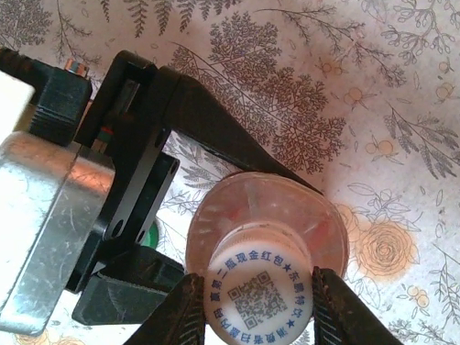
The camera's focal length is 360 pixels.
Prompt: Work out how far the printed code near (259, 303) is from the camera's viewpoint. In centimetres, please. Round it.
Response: Somewhere near 9 cm.

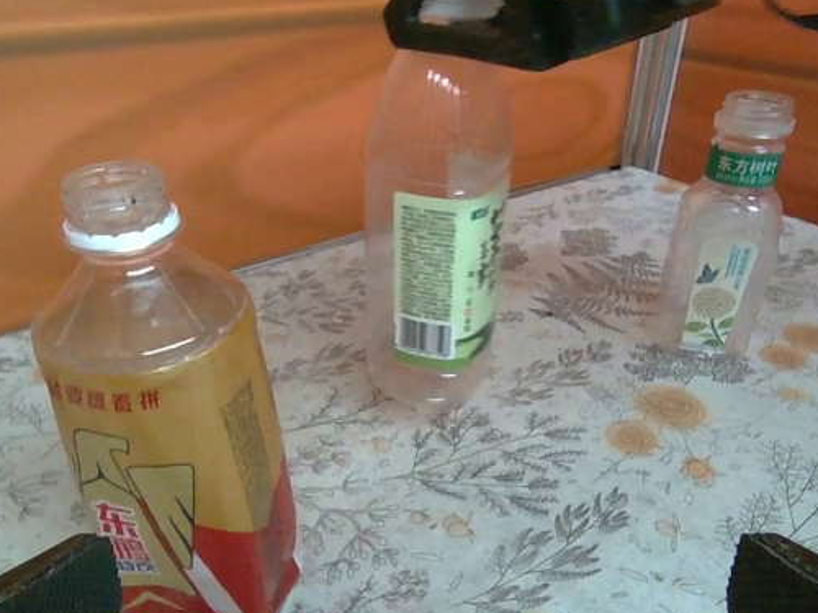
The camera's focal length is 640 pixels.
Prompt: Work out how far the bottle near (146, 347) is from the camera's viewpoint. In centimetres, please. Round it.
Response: Somewhere near 18 cm.

